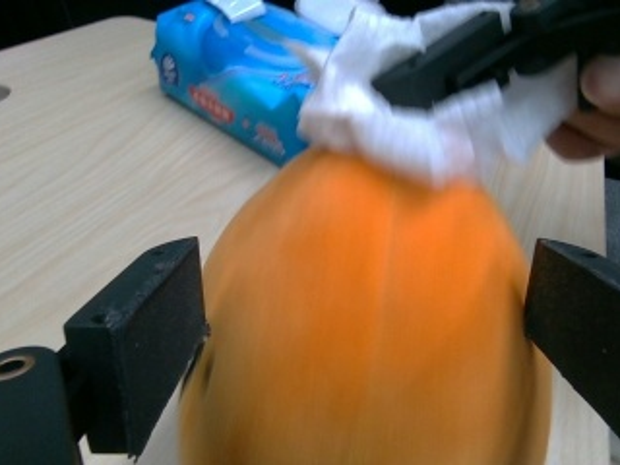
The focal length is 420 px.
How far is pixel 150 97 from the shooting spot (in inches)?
15.51

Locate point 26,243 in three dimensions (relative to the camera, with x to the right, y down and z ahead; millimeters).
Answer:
(-165, 6, 251)

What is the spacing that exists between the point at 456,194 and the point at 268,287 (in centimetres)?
5.8

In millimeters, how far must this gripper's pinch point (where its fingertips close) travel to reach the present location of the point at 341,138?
34

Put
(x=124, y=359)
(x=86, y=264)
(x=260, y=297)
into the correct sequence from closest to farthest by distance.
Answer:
1. (x=124, y=359)
2. (x=260, y=297)
3. (x=86, y=264)

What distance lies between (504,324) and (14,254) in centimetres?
26.2

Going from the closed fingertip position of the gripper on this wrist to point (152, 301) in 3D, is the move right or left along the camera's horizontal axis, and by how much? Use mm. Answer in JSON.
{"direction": "left", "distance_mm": 41}

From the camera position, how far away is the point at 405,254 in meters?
0.093

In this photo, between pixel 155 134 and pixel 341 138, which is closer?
pixel 341 138

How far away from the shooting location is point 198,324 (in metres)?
0.093

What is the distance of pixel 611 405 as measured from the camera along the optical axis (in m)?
0.072

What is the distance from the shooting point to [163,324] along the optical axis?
0.078m

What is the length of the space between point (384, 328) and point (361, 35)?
7.7cm

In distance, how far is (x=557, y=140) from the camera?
0.179 m

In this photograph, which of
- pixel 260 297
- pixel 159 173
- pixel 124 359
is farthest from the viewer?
pixel 159 173

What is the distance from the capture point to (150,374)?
0.073m

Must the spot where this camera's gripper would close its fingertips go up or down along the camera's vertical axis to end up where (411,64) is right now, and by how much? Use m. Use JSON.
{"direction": "up", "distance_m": 0.053}

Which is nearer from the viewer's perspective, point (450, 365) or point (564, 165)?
point (450, 365)

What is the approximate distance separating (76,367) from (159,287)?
0.018 metres

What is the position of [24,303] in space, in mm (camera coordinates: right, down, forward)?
(-146, 36, 220)

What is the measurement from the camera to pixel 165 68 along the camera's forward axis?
14.49 inches

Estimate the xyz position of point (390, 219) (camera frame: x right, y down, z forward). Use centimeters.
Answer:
(2.1, -0.3, 10.7)

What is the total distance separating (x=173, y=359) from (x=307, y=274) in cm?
3.7

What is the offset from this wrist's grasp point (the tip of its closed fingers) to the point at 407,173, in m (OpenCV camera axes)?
(0.012, -0.024, 0.001)

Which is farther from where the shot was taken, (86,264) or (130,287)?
(86,264)

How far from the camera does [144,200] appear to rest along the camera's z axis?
0.284 metres
